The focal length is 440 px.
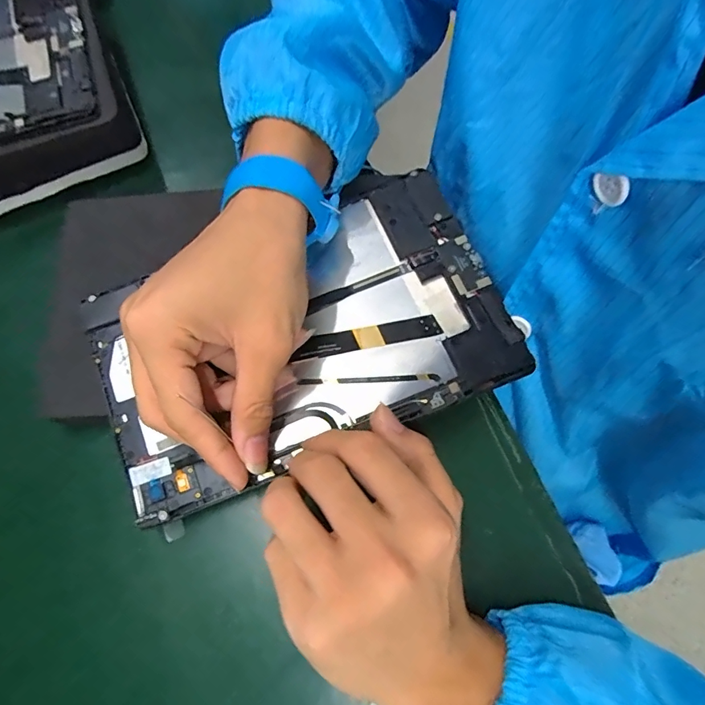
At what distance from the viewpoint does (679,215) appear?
0.650 ft

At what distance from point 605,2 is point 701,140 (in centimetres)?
10.7

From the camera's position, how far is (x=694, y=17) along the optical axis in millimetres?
179

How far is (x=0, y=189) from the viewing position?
299 millimetres

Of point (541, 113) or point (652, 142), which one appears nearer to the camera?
point (652, 142)

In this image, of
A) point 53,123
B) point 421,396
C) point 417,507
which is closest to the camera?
point 417,507

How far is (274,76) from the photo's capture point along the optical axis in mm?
250

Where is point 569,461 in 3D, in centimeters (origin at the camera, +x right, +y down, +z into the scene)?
(16.8, 8.8, 35.1)

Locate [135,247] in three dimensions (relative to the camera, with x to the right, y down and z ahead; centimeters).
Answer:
(-15.3, -7.2, 30.7)

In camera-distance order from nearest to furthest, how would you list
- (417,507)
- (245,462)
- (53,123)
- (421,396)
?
1. (417,507)
2. (245,462)
3. (421,396)
4. (53,123)

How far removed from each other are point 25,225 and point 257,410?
0.858 ft

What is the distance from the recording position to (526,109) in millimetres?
281

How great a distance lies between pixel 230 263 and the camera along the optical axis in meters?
0.208

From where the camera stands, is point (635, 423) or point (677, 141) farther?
point (635, 423)

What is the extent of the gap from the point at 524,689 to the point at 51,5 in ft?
1.615

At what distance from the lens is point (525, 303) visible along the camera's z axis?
305mm

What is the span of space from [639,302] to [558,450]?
156 mm

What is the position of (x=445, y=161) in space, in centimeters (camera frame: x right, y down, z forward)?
(6.5, -13.6, 34.1)

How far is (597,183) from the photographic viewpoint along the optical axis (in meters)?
0.232

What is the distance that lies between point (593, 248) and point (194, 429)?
0.745 feet

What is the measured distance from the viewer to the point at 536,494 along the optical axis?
0.258m

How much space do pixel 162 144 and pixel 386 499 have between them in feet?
1.043
